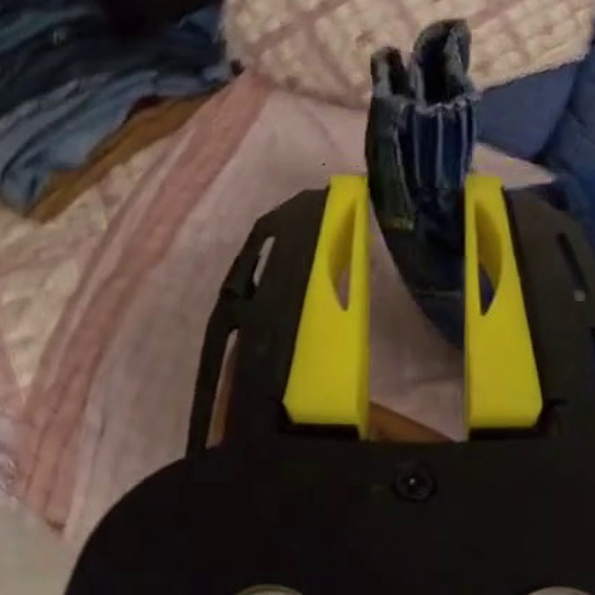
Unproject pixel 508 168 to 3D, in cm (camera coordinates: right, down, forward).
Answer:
(59.2, -35.0, 96.8)

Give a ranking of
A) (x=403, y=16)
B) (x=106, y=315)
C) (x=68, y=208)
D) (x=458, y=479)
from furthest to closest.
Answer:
(x=403, y=16), (x=68, y=208), (x=106, y=315), (x=458, y=479)

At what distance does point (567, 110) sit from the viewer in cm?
91.8

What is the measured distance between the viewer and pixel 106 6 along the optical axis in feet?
1.683

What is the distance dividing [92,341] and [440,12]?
39.60 inches

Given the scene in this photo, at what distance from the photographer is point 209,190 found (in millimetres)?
689

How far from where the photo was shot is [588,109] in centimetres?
87.4

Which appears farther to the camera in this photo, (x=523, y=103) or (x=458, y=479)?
(x=523, y=103)

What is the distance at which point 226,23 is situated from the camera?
86.4 cm

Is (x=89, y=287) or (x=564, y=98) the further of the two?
(x=564, y=98)

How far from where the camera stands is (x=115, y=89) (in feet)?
2.158

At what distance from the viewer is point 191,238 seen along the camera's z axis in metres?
0.611

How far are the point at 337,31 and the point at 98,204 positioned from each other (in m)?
0.691

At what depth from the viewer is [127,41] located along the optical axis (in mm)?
602

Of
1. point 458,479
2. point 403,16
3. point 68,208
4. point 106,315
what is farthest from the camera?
point 403,16

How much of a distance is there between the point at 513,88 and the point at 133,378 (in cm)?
108.4

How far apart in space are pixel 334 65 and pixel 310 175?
0.369 m

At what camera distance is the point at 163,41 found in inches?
26.26

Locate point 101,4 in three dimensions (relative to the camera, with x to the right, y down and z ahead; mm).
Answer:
(-361, -425, 505)

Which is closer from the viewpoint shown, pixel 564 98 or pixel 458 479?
pixel 458 479

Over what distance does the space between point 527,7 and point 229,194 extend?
0.911 metres

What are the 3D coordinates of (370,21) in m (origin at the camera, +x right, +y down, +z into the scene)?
(0.150, -0.673, 0.807)

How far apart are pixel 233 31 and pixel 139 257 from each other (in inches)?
26.94
